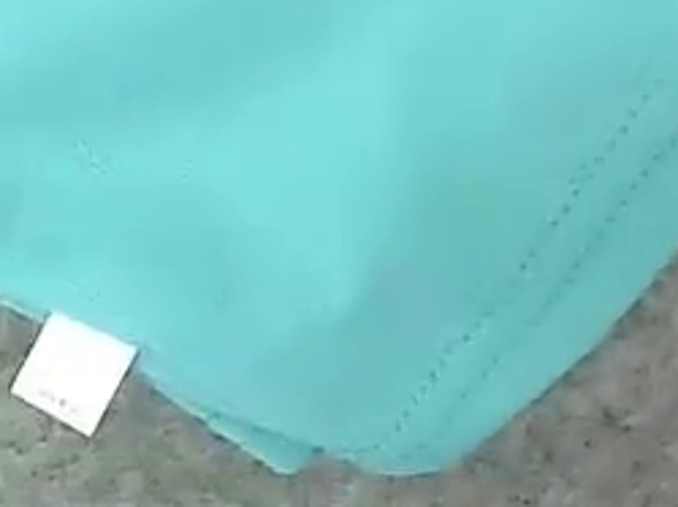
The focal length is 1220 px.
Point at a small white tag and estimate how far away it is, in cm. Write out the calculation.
Location: (71, 372)
Edge pixels: (30, 348), (115, 395)
Size in the image = sqrt((115 - 30)^2 + (395 - 348)^2) = 97 px
Actual size ≈ 1.6 cm
Depth = focal length * actual size / size in the image = 1220 * 1.6 / 97 = 20.1 cm
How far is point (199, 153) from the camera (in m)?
0.183
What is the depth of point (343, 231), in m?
0.187
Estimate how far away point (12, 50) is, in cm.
17.8
